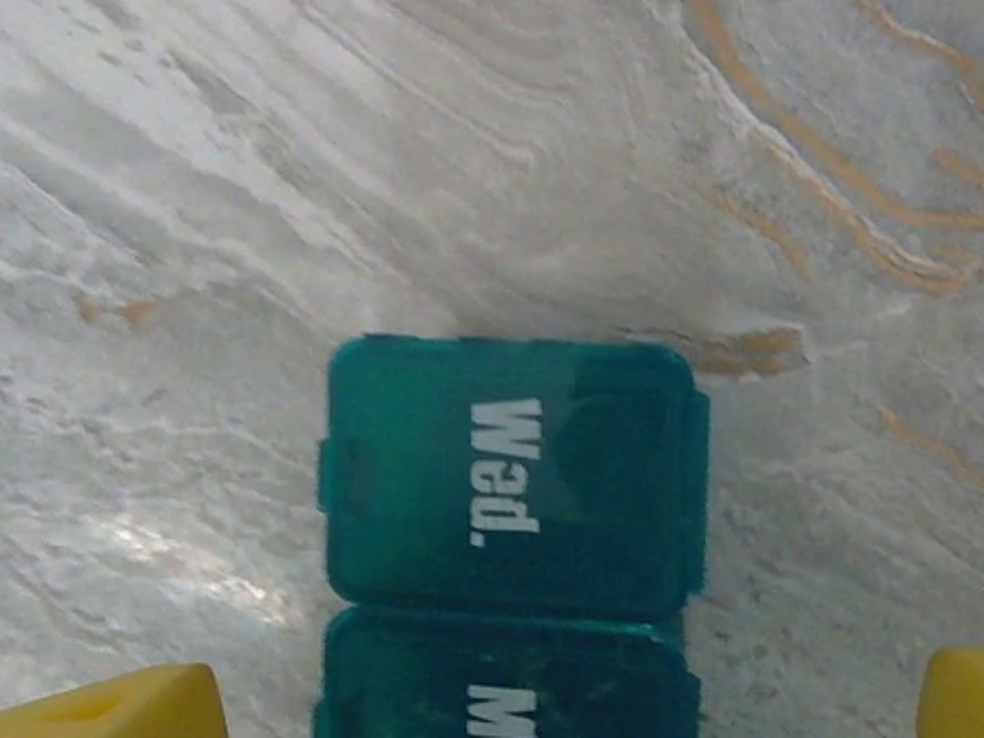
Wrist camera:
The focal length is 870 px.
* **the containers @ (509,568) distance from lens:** 9 centimeters.
